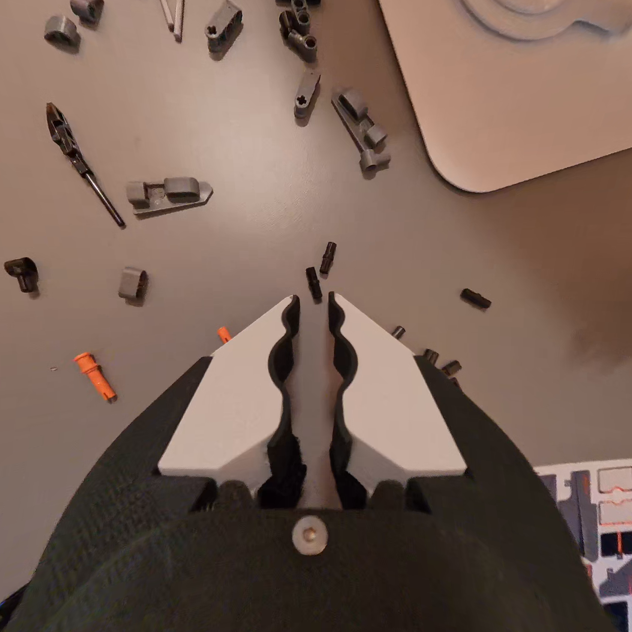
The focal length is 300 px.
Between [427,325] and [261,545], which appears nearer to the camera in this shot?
[261,545]

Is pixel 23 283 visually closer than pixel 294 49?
Yes

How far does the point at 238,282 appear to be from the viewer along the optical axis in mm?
156

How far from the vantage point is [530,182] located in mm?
178

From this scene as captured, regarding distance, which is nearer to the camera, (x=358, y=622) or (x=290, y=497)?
(x=358, y=622)

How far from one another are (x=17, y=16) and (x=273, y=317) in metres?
0.195

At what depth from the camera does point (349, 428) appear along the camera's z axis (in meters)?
0.071

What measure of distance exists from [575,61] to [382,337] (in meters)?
0.213

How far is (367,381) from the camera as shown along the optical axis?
0.277ft

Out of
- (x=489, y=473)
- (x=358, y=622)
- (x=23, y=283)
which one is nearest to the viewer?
(x=358, y=622)

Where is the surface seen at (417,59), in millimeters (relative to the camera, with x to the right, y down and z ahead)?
(55, -138, 169)

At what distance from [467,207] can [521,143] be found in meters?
0.048

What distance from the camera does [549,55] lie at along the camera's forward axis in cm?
17.9

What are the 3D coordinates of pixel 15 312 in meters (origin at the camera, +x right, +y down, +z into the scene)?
(-0.142, -0.001, 0.142)

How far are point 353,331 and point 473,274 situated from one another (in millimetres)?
104

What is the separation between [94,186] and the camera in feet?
0.476

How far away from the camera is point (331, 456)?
0.156 m

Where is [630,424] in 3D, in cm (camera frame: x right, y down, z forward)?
(18.6, 6.4, 17.7)

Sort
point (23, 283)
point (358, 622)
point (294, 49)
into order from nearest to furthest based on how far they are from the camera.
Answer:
point (358, 622) → point (23, 283) → point (294, 49)

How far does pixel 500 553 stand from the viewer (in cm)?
4.9

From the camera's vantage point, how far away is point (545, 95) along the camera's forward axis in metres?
0.177

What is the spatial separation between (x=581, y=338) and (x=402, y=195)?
5.25 inches

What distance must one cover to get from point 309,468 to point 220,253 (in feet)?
0.395
